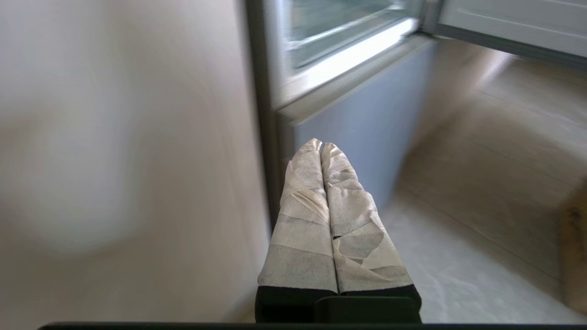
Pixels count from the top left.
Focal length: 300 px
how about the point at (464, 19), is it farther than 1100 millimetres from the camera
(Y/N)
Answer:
N.
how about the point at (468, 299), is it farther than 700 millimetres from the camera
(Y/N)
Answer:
Y.
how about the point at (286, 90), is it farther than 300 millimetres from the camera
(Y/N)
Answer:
Y.
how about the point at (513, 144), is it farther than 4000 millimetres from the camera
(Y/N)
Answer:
N.
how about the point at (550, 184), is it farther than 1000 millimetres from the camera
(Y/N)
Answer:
Y.
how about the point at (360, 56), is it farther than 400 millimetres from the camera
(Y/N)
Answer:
Y.
